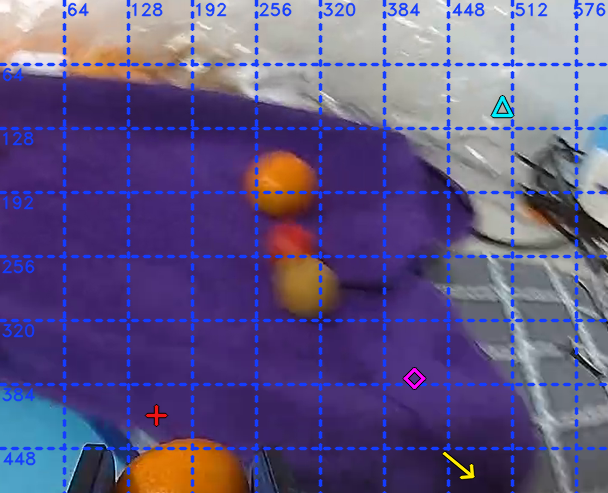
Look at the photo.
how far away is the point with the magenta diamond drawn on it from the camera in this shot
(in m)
0.169 m

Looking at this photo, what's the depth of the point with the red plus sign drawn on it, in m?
0.166 m

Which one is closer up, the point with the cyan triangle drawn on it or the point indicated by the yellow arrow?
the point indicated by the yellow arrow

